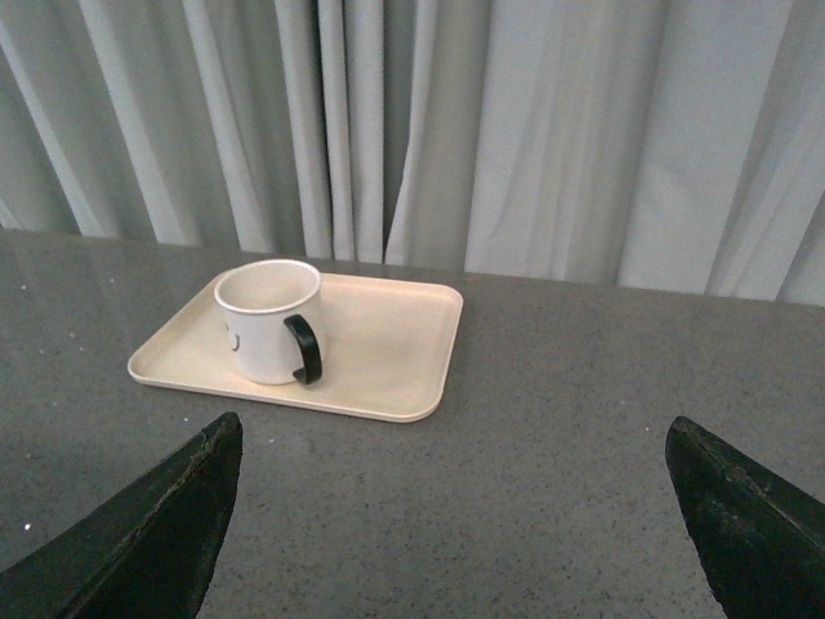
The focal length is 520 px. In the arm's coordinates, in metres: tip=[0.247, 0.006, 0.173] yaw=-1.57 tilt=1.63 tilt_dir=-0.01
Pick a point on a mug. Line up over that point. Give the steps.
Mug: pixel (267, 297)
Going straight down, the gripper lands: below the picture
Error right in the picture ≈ -0.152 m
Error up in the picture ≈ 0.378 m
Picture right, in the arm's axes = (cos(yaw), sin(yaw)) = (cos(-1.57), sin(-1.57)) = (0.001, -1.000)
Picture up, in the arm's axes = (-sin(yaw), cos(yaw)) = (1.000, 0.001)
Move = error right × picture right + error up × picture up = -0.152 × (0.001, -1.000) + 0.378 × (1.000, 0.001) = (0.378, 0.152) m
Goal = tip + move = (0.247, 0.006) + (0.378, 0.152) = (0.625, 0.158) m
Distance to move = √(0.378² + 0.152²) = 0.407 m
Lined up to begin with (within 0.02 m)? 0.407 ≥ 0.02, so no
